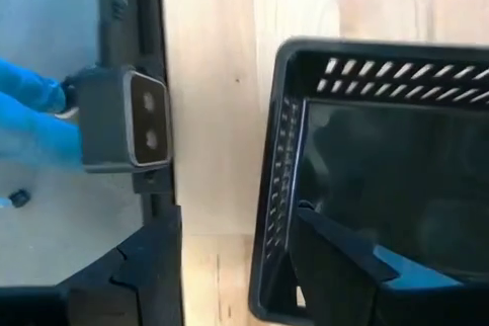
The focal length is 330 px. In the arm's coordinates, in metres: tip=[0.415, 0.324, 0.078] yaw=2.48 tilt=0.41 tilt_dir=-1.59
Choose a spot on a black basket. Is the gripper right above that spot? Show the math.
Black basket: at (446, 81)
Going straight down, the gripper lands at: (259, 190)
Gap right in the image ≈ 0.076 m
Gap up in the image ≈ 0.050 m
Image right, in the arm's axes = (cos(yaw), sin(yaw)) = (cos(2.48), sin(2.48)) = (-0.789, 0.614)
Image up, in the arm's axes = (-sin(yaw), cos(yaw)) = (-0.614, -0.789)
Move = gap right · image right + gap up · image up = 0.076 · (-0.789, 0.614) + 0.050 · (-0.614, -0.789) = (-0.091, 0.007) m
Target = tip + move = (0.415, 0.324) + (-0.091, 0.007) = (0.324, 0.331) m
Length of the move = √((-0.091)² + 0.007²) = 0.091 m
Lined up (within 0.02 m)? 0.091 ≥ 0.02, so no
